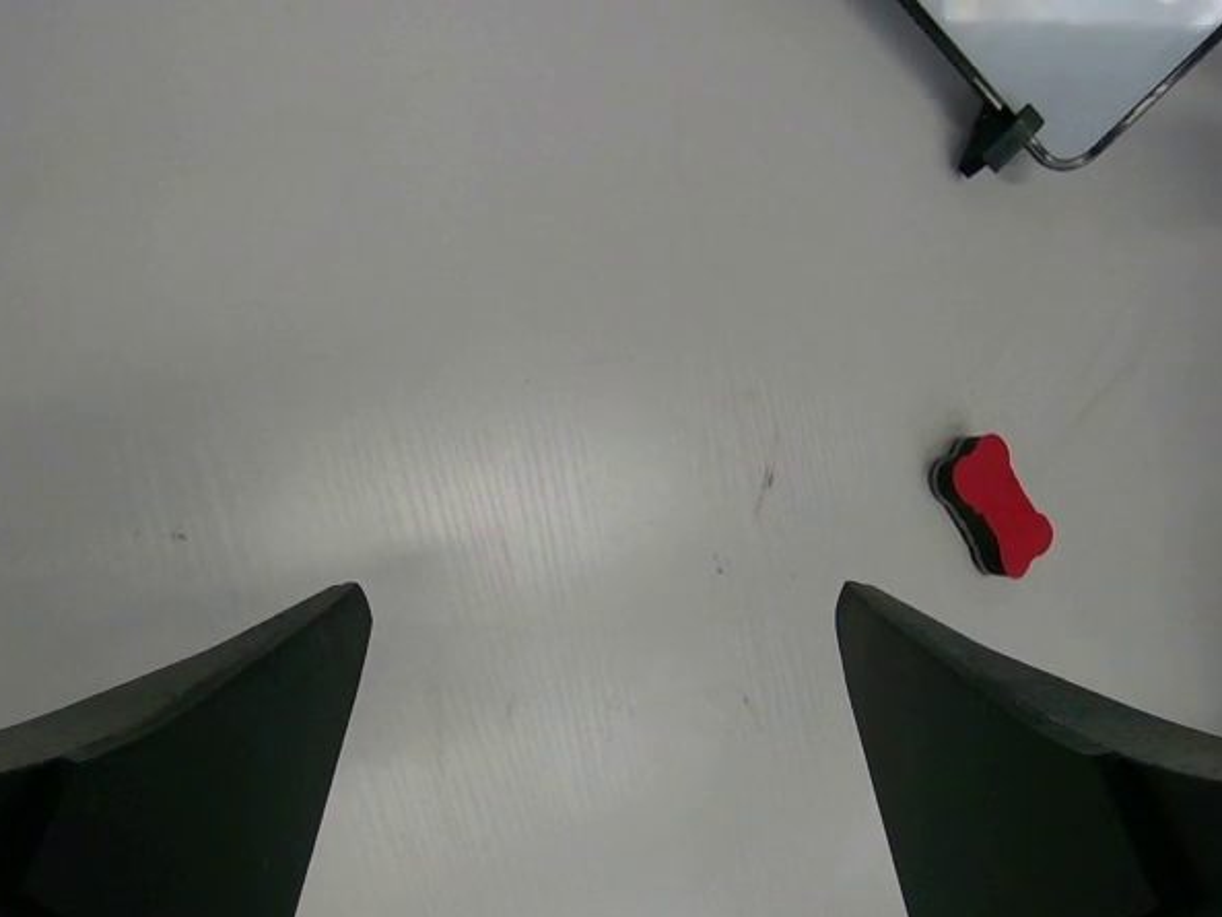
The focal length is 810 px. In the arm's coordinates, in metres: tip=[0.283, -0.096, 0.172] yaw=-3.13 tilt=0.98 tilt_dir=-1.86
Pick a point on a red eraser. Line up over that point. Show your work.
Red eraser: pixel (977, 485)
Spot straight below the gripper: (430, 565)
Offset right in the image ~ 0.263 m
Offset up in the image ~ 0.034 m
Image right, in the arm's axes = (cos(yaw), sin(yaw)) = (cos(-3.13), sin(-3.13)) = (-1.000, -0.012)
Image up, in the arm's axes = (-sin(yaw), cos(yaw)) = (0.012, -1.000)
Move = offset right * image right + offset up * image up = 0.263 * (-1.000, -0.012) + 0.034 * (0.012, -1.000) = (-0.263, -0.037) m
Target = tip + move = (0.283, -0.096) + (-0.263, -0.037) = (0.020, -0.133) m
Length of the move = sqrt((-0.263)**2 + (-0.037)**2) = 0.266 m
Lined up before moving (within 0.02 m)? 0.266 >= 0.02, so no
